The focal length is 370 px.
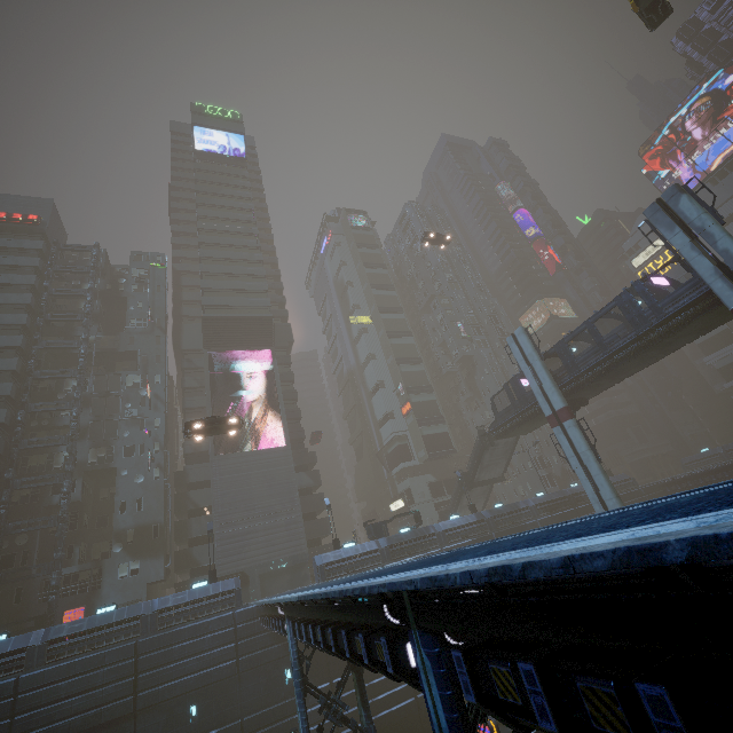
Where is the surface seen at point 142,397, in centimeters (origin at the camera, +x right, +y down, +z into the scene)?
(-2711, 381, 4438)

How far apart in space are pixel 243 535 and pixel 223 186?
2184 inches

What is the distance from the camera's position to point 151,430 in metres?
42.7

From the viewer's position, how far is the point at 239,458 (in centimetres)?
4278

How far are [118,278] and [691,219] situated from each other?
6168cm

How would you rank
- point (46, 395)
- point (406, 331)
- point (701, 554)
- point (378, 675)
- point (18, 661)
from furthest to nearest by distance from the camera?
point (406, 331) → point (46, 395) → point (378, 675) → point (18, 661) → point (701, 554)

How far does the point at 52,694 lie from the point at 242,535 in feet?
59.3

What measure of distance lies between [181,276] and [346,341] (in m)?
33.7

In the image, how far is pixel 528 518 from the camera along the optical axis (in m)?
38.9

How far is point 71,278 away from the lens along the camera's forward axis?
49312 millimetres

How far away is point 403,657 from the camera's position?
633 cm

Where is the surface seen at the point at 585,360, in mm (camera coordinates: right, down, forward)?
(17252, -495, 28828)

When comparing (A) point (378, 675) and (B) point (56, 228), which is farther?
(B) point (56, 228)

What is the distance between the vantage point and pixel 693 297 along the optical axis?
73.3 feet

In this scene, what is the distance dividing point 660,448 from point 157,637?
86.3 m

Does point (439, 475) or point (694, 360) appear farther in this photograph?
point (694, 360)

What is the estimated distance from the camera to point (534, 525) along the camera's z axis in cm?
3812

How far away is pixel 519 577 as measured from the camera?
9.62 feet

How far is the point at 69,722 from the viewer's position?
21.2 m

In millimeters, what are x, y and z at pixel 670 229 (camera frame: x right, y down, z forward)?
(18409, -8286, 22188)

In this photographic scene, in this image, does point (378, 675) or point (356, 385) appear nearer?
point (378, 675)

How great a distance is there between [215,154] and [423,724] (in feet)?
265

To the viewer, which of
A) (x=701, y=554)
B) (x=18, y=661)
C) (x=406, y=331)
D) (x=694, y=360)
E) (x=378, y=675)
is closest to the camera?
(x=701, y=554)
